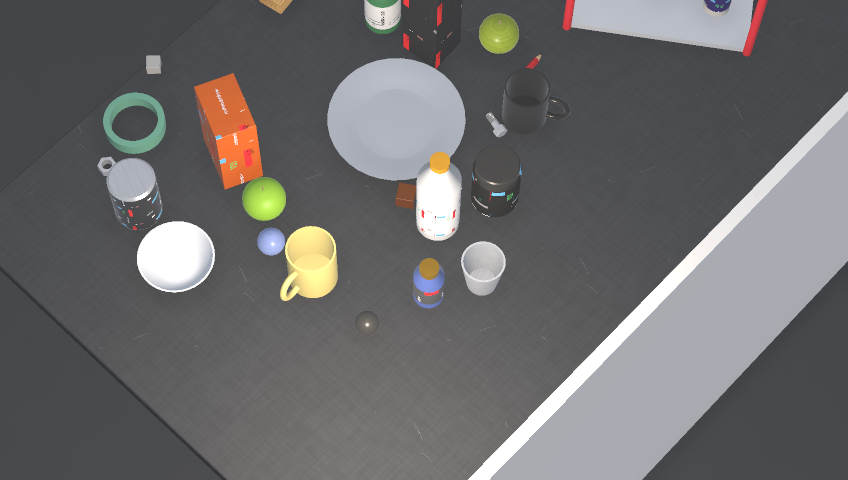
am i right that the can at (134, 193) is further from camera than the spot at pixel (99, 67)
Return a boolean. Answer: false
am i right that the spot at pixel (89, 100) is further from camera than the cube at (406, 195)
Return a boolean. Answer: true
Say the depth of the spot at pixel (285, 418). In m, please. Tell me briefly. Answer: Roughly 3.05 m.
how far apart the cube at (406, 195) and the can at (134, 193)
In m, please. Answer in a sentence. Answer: My estimate is 0.42 m.
